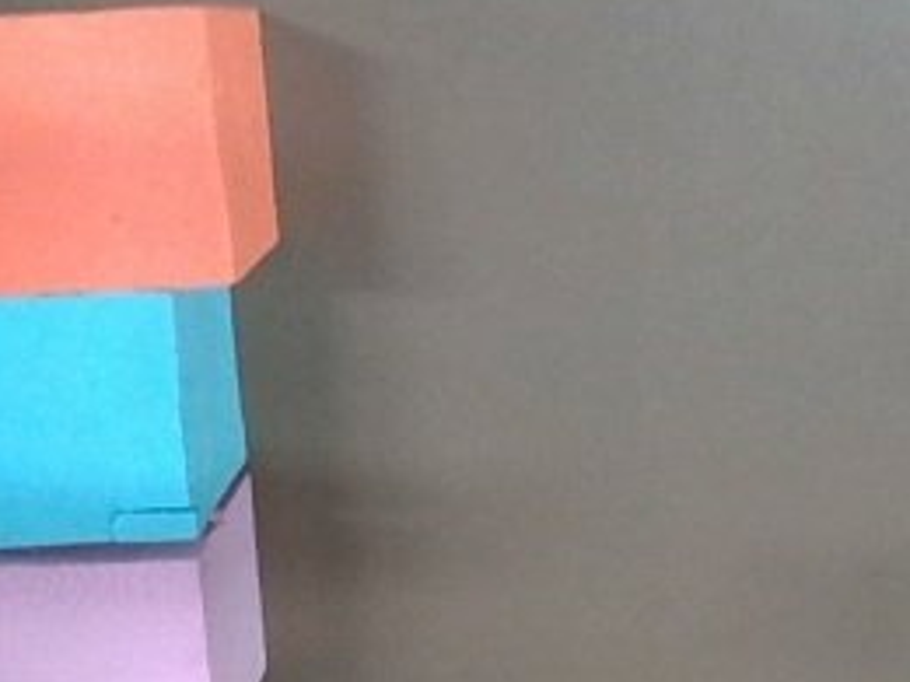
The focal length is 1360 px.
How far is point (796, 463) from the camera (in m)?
0.385
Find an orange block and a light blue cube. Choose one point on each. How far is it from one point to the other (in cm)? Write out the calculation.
Orange block: pixel (96, 138), depth ~ 28.7 cm
Light blue cube: pixel (71, 417), depth ~ 30.2 cm
Offset across the image ~ 6.1 cm
Depth offset = 30.2 - 28.7 = 1.5 cm
Total distance = sqrt(offset across the image**2 + depth offset**2) = sqrt(6.1**2 + 1.5**2) = 6.3 cm
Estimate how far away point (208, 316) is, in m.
0.331
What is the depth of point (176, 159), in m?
0.290
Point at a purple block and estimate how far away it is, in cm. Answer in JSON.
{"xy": [103, 662], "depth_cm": 31.4}
